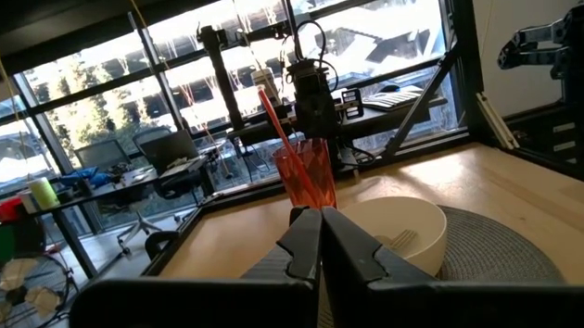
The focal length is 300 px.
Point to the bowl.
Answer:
(400, 233)

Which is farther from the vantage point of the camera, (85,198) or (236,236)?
(85,198)

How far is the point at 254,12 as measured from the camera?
3.013 m

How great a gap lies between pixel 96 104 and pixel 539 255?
13.105 feet

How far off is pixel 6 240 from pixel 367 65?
152.89 inches

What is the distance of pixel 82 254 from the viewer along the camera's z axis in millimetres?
2995

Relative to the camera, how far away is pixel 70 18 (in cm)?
307.2

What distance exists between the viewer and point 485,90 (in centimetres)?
69.3

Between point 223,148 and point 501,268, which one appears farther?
point 223,148

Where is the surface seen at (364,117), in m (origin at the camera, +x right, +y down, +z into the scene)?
(0.252, -0.162, 1.039)

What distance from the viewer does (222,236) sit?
0.660 meters

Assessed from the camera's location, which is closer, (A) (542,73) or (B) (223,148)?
(A) (542,73)

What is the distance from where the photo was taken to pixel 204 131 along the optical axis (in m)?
3.349

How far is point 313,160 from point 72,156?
402.1 centimetres

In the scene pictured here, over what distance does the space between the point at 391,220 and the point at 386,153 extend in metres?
0.349

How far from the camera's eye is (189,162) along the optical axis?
2702 mm

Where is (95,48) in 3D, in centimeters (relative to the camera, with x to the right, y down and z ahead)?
(-211.1, -124.3, 321.8)

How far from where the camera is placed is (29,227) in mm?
2790
